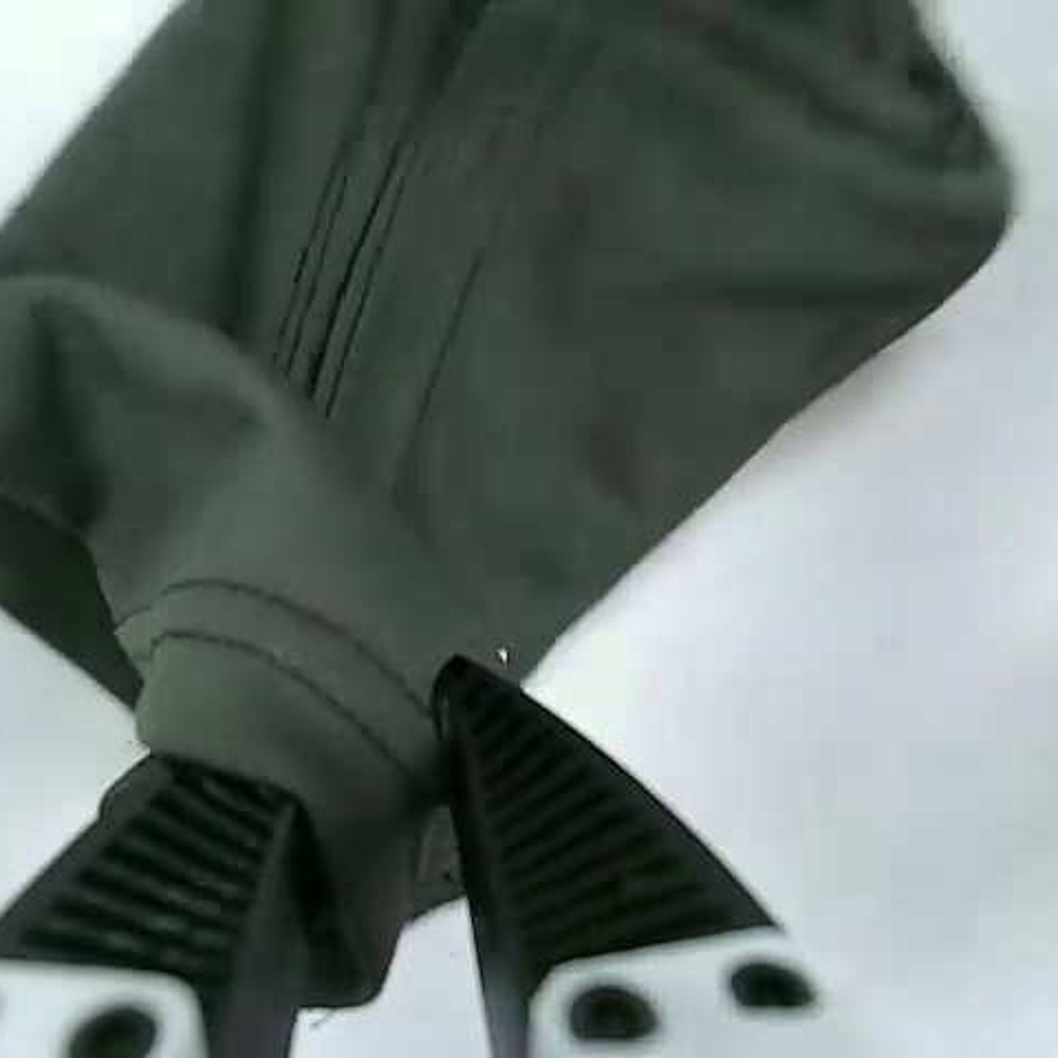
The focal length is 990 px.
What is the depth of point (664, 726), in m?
0.22
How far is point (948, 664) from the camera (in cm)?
21.4
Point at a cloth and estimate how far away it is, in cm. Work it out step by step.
Location: (389, 314)
Opposite edges: (139, 55), (651, 544)
Apparent span = √((651 − 139)² + (544 − 55)²) = 708 px
Physical span ≈ 13.3 cm
Depth = focal length × physical span / apparent span = 990 × 13.3 / 708 = 18.6 cm
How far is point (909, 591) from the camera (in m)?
0.21
